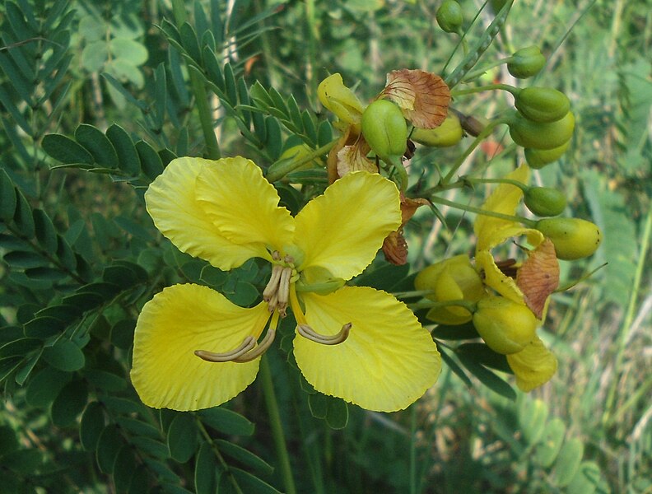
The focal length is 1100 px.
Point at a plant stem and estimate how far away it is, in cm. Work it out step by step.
Location: (485, 212)
Edges: (429, 198), (535, 224)
Apparent span = sqrt((535 - 429)^2 + (224 - 198)^2) = 109 px
True span: about 1.9 cm
Depth = focal length * true span / apparent span = 1100 * 1.9 / 109 = 19.2 cm
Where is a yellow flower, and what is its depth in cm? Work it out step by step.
Location: (301, 281)
Edges: (156, 224), (435, 345)
Apparent span = sqrt((435 - 156)^2 + (345 - 224)^2) = 304 px
True span: about 4.9 cm
Depth = focal length * true span / apparent span = 1100 * 4.9 / 304 = 17.7 cm
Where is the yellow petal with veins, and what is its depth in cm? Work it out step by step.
Location: (368, 349)
Edges: (305, 316), (434, 382)
Apparent span = sqrt((434 - 305)^2 + (382 - 316)^2) = 145 px
True span: about 2.3 cm
Depth = focal length * true span / apparent span = 1100 * 2.3 / 145 = 17.4 cm
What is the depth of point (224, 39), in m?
0.240
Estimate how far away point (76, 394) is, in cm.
20.1
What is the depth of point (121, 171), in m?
0.189
